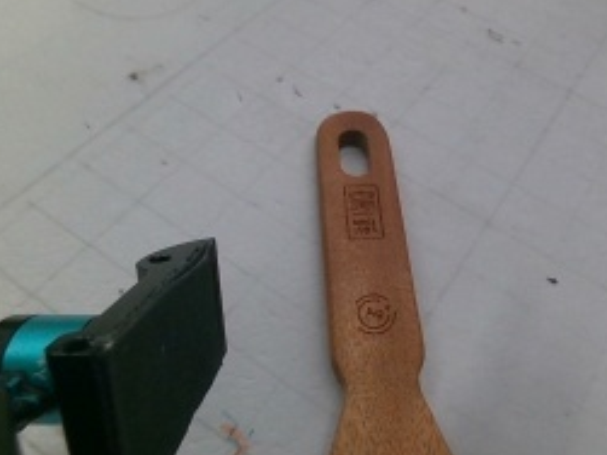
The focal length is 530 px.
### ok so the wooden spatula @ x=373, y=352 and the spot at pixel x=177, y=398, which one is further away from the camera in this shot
It would be the wooden spatula @ x=373, y=352.

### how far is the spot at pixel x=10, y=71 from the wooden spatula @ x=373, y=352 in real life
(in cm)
I get 16.7 cm.

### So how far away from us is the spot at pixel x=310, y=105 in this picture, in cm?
It's about 19.6 cm away.

